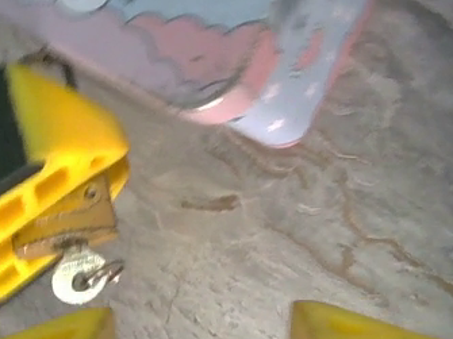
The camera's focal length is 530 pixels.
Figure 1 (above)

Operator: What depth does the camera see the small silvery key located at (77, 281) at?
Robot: 175 millimetres
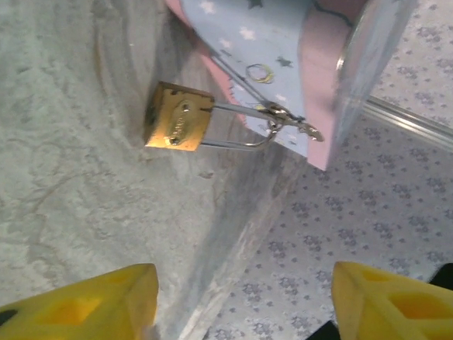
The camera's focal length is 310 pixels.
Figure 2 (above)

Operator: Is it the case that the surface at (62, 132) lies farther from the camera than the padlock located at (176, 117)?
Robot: no
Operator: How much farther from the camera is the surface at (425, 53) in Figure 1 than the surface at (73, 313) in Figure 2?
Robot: 100 millimetres
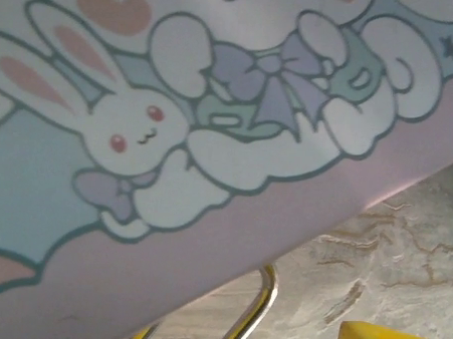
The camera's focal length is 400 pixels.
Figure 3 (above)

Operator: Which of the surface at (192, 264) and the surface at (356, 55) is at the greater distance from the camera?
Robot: the surface at (356, 55)
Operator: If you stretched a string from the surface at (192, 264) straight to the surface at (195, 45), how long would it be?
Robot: 31 millimetres
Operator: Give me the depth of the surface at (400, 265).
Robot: 173 millimetres
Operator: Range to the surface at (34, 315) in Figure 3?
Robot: 45 millimetres
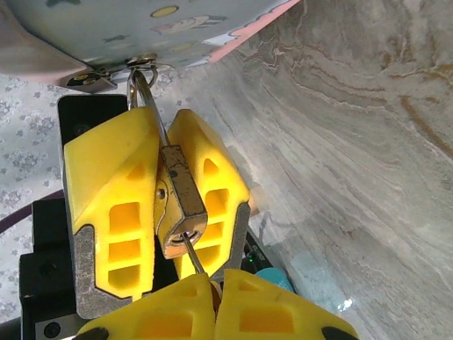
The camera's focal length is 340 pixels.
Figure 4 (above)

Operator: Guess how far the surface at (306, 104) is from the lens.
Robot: 151 millimetres
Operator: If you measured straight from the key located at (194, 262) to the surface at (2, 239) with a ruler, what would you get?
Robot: 779 millimetres
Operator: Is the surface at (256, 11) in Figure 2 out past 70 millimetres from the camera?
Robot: yes
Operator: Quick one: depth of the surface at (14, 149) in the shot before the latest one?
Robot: 47 millimetres
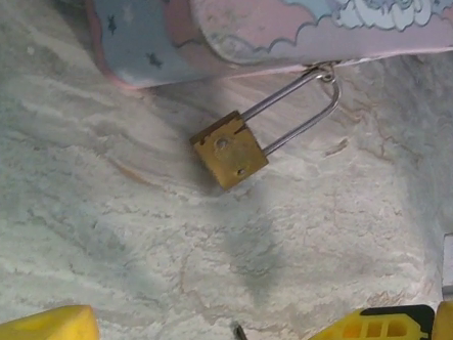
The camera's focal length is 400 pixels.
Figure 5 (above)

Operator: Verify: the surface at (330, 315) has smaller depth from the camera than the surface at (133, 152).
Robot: no
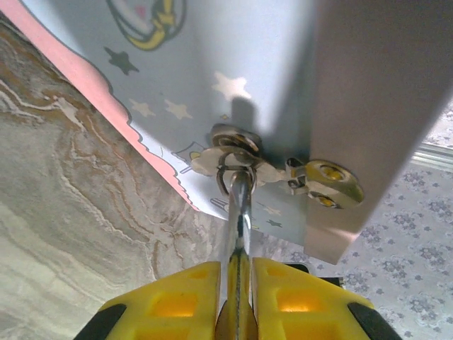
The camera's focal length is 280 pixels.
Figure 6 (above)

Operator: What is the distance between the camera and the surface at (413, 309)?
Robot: 571 millimetres
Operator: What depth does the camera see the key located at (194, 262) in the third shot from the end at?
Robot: 111 millimetres
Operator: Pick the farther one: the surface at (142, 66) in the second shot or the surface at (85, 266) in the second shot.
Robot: the surface at (85, 266) in the second shot
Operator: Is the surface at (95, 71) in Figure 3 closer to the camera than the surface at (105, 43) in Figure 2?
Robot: yes
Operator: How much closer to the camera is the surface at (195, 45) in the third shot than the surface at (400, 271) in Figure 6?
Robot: 549 millimetres
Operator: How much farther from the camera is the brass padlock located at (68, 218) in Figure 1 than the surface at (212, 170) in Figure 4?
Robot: 37 millimetres
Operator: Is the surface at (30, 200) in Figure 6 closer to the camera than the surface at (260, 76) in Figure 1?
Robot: yes
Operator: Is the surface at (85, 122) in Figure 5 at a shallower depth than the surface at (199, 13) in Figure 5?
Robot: no
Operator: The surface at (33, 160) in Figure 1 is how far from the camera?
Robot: 129 millimetres
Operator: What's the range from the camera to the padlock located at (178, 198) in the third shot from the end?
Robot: 98 millimetres
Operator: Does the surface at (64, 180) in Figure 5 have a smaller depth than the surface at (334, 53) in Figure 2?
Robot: no
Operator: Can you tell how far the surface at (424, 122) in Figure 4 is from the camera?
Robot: 89 millimetres
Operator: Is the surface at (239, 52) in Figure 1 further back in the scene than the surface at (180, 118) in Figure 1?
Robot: no
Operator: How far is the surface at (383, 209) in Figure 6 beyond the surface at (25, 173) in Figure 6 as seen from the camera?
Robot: 606 millimetres
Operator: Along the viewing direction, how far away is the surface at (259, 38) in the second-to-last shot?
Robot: 113 millimetres
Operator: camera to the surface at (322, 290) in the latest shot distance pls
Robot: 69 millimetres
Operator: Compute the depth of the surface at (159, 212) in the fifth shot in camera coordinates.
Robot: 180 millimetres
